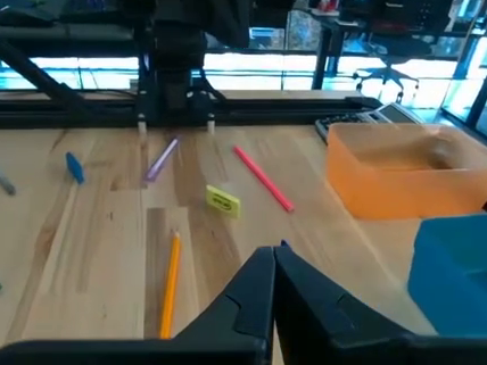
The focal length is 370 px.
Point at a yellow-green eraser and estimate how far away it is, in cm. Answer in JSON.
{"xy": [224, 200], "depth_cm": 40.8}
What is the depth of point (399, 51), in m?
3.402
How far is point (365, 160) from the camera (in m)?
0.514
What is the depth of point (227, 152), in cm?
53.2
